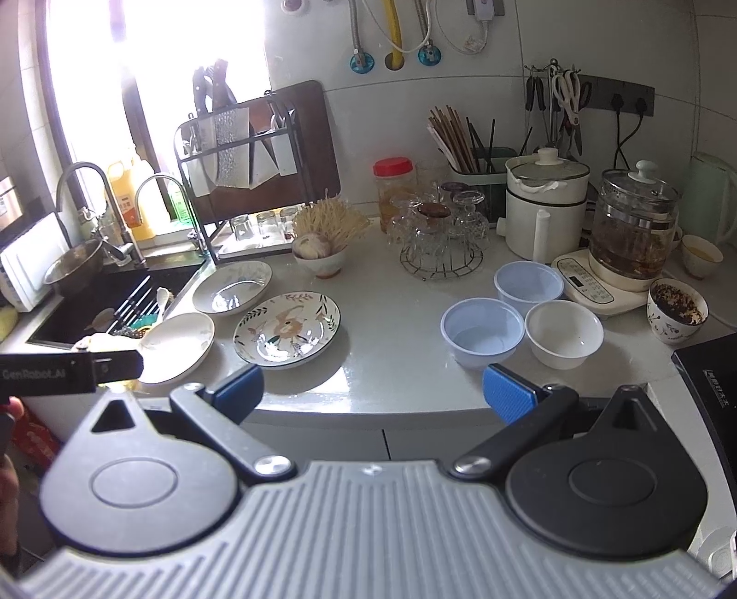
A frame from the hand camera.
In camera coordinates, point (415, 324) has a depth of 541 millimeters.
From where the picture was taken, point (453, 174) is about 720 millimeters away.
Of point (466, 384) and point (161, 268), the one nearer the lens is point (466, 384).
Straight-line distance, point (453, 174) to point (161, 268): 848 millimeters.
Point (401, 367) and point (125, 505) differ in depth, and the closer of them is point (125, 505).
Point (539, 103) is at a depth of 638 millimeters.
